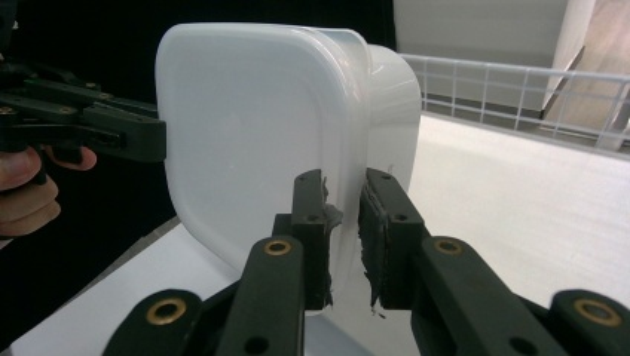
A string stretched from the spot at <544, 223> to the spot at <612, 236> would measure sixty-eight millimetres.
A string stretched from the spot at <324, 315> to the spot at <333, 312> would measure eleven millimetres.
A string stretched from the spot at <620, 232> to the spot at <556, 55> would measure one thousand three hundred twenty-seven millimetres.
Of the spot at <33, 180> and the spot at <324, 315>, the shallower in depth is the spot at <33, 180>.
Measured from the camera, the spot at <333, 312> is three hundred sixty-seven millimetres away.
